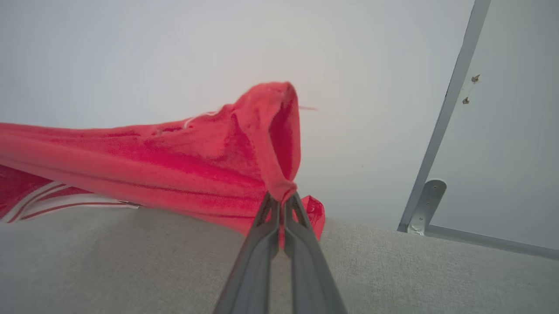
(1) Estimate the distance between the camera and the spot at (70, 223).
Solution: I'd estimate 32.9 cm.
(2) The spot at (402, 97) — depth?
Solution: Close to 30.8 cm.
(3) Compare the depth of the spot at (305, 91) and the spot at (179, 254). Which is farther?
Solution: The spot at (305, 91), I'd say.
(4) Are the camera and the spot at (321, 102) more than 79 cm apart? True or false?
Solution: false
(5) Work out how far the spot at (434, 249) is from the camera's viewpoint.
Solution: The spot at (434, 249) sits about 25.3 cm away.
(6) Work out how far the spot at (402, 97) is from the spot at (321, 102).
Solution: They're about 11.7 cm apart.
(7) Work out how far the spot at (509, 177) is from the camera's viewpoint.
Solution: 36.5 cm.
